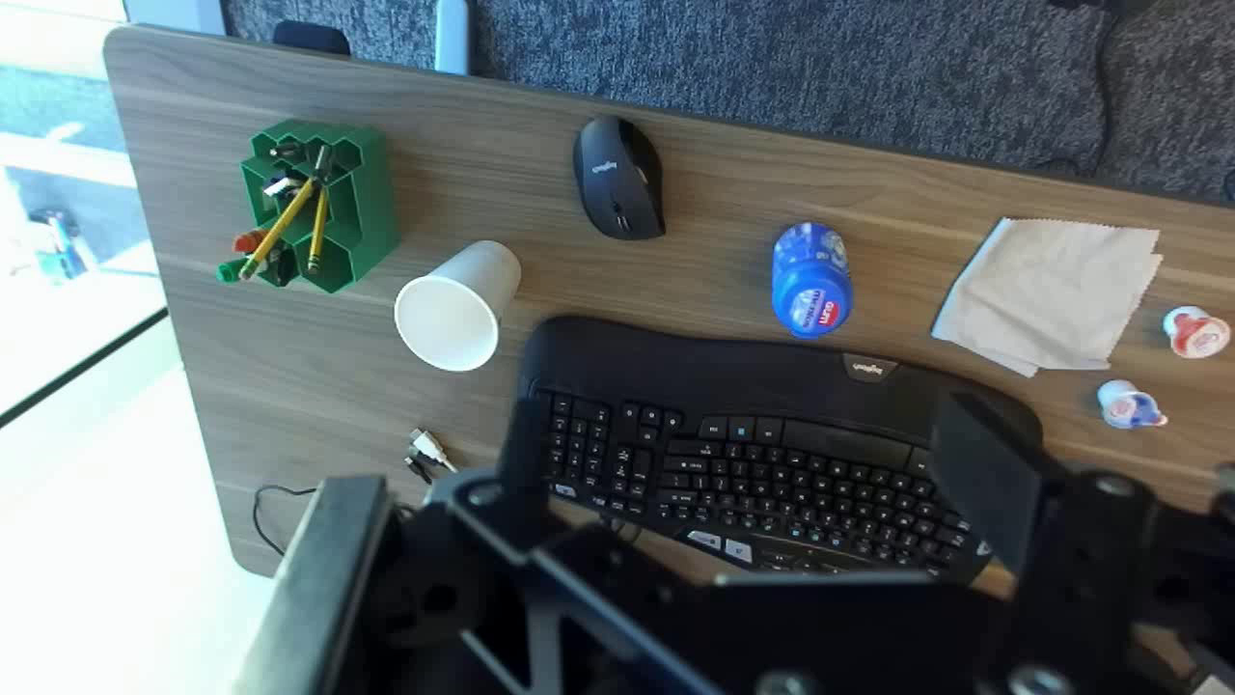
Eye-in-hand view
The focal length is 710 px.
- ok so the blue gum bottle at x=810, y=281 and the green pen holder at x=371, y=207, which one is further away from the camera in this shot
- The green pen holder.
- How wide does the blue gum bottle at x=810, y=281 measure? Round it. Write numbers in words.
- Five centimetres.
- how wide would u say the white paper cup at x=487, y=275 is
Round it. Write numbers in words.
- Eleven centimetres.
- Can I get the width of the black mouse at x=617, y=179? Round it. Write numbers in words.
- Seven centimetres.
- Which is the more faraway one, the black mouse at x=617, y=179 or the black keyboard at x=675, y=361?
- The black keyboard.
